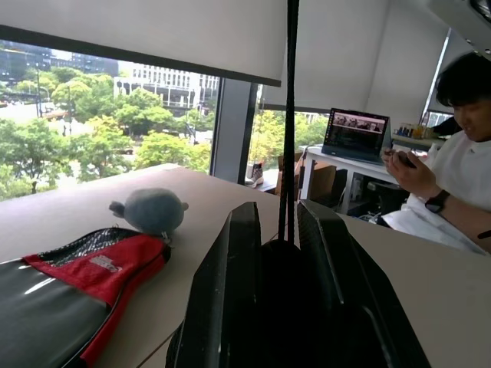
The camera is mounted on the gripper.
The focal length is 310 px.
To fit around the grey plush toy, the fingers should spread 79mm.
The range from the camera to the grey plush toy is 404mm.
